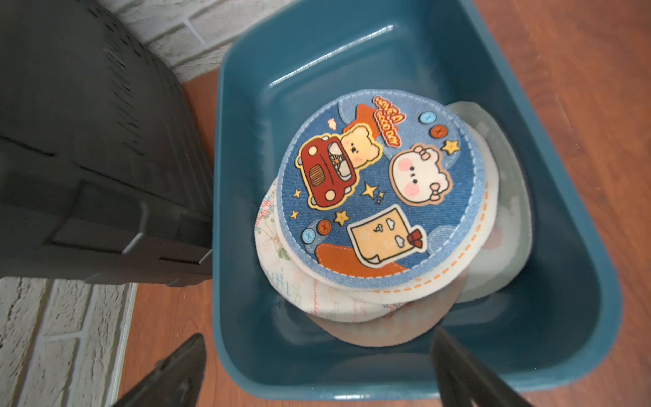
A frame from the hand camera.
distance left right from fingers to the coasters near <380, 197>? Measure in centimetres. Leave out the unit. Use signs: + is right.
+5.1
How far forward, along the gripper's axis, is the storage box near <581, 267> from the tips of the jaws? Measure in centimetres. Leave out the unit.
3.4
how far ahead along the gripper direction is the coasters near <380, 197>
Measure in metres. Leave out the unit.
0.117
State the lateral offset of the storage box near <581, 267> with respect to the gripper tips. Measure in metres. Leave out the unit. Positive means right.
+0.141
